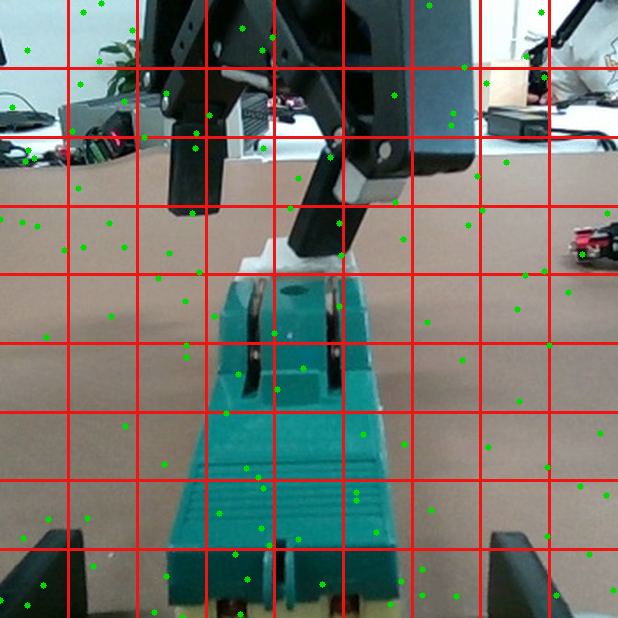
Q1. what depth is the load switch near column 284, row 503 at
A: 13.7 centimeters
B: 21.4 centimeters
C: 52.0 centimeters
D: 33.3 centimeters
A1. A

